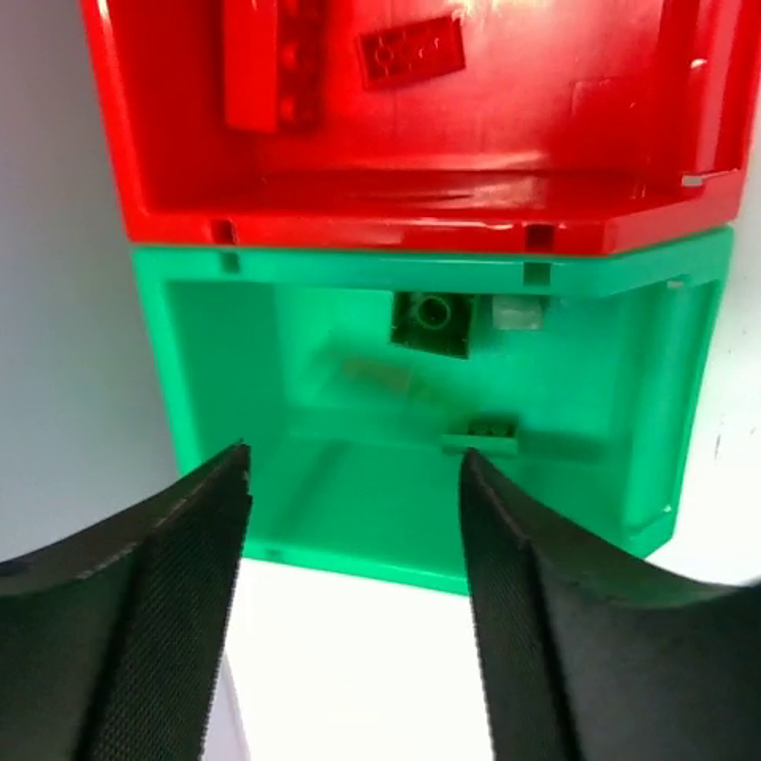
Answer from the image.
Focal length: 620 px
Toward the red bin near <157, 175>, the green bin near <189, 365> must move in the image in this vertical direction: up.
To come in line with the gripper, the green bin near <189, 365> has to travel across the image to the right.
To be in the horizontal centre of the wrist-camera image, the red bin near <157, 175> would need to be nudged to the right.
